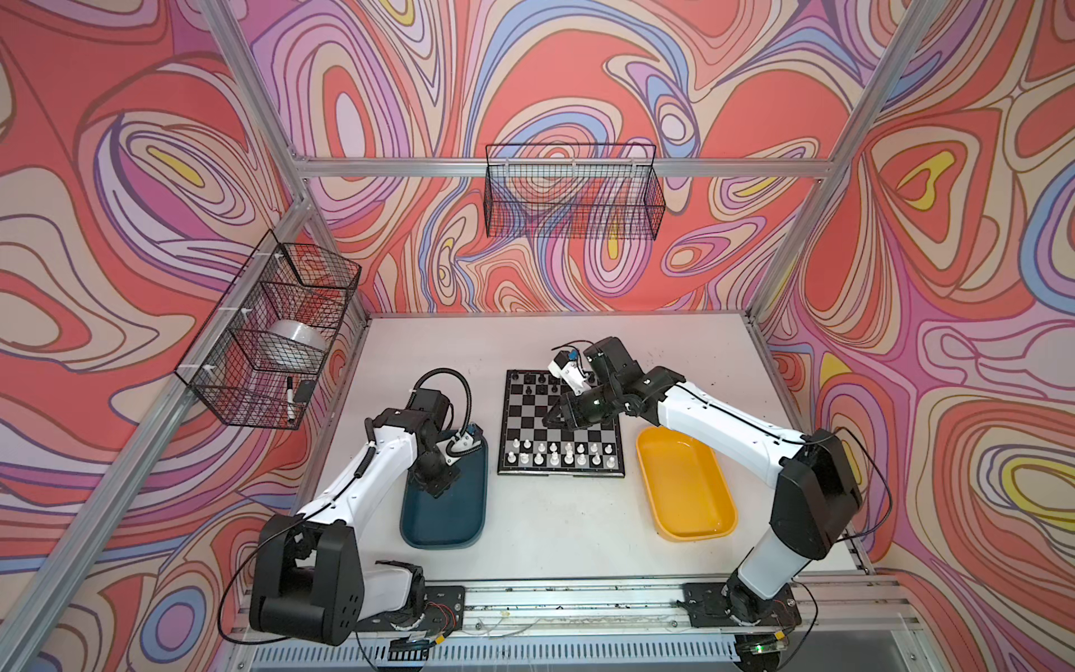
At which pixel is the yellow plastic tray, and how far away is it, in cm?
(690, 495), 89.7 cm
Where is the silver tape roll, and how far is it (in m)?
(290, 336), 0.745 m
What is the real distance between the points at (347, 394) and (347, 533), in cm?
70.8
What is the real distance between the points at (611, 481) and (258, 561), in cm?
67.1
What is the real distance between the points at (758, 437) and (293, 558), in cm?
55.8
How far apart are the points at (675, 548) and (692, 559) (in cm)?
3.9
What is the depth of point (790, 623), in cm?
73.1
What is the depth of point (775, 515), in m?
0.49
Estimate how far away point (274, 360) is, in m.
0.75
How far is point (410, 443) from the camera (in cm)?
58.0
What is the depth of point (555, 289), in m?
1.22
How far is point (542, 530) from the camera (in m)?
0.85
